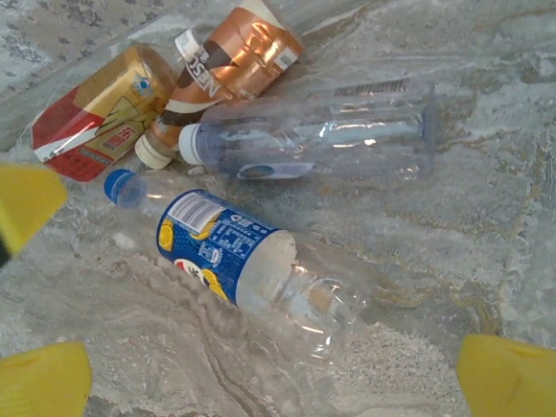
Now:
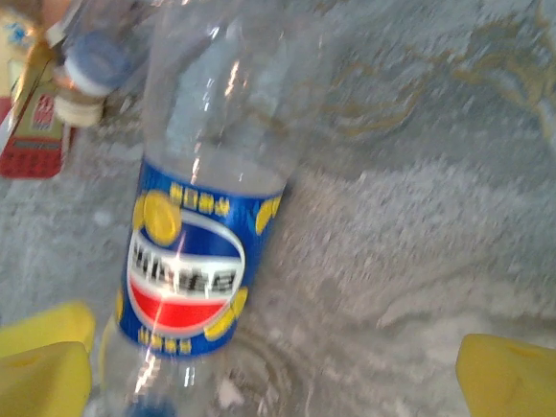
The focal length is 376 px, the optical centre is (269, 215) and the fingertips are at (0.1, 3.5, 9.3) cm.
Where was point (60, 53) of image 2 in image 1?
[172, 117]
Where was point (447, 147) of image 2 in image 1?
[432, 333]
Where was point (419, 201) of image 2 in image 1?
[406, 355]
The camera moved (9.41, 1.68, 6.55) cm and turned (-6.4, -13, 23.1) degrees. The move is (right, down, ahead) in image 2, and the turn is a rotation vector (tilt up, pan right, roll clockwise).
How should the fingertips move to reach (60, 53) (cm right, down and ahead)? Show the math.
Same point in image 1: (172, 117)
Lens distortion: small
With the camera's turn undone = (172, 117) rotated by (6.4, 13, -23.1) degrees = (217, 106)
Parallax in x = 217 - 60 = 157 px
Pixels from centre = 217 - 269 = -52 px
Depth = (focal length * move right - pixels from centre * move ahead) / parallax = (376 * 9.41 - (-52) * 6.55) / 157 = (3538.16 - (-340.6)) / 157 = 3878.76 / 157 = 24.7 cm
Right of the camera ~ -13.9 cm
Down from the camera ~ -10.8 cm
Offset = (right, down, depth) - fingertips = (-13.9, -10.8, 24.7) - (0.1, 3.5, 9.3) = (-14.0, -14.3, 15.4) cm
Between the fingers? no
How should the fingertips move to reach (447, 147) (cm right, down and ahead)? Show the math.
Same point in image 1: (432, 333)
Lens distortion: small
With the camera's turn undone = (432, 333) rotated by (6.4, 13, -23.1) degrees = (571, 203)
Parallax in x = 571 - 447 = 124 px
Pixels from centre = 571 - 269 = 302 px
Depth = (focal length * move right - pixels from centre * move ahead) / parallax = (376 * 9.41 - 302 * 6.55) / 124 = (3538.16 - 1978.1) / 124 = 1560.06 / 124 = 12.6 cm
Right of the camera = (x - centre x) * depth / focal length = (447 - 269) * 12.6 / 376 = 6.0 cm
Down from the camera = (y - centre y) * depth / focal length = (147 - 215) * 12.6 / 376 = -2.3 cm
Offset = (right, down, depth) - fingertips = (6.0, -2.3, 12.6) - (0.1, 3.5, 9.3) = (5.9, -5.8, 3.3) cm
Between the fingers? no
